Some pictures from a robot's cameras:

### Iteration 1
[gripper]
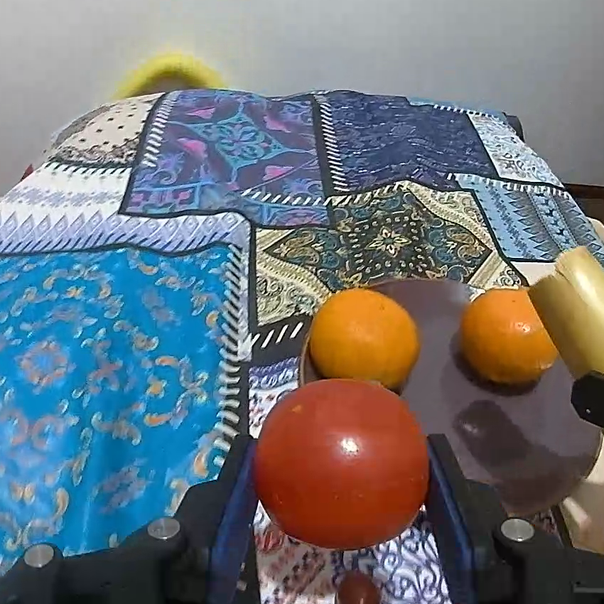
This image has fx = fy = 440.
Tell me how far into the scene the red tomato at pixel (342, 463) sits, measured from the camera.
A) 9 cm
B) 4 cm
A

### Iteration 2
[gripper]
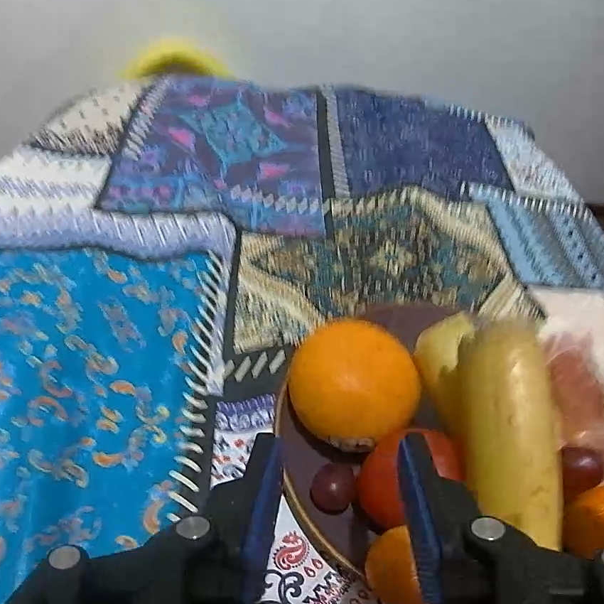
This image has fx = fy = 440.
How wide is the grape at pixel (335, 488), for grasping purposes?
2 cm
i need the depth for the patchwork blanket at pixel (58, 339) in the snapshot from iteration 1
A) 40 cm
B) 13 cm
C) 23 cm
C
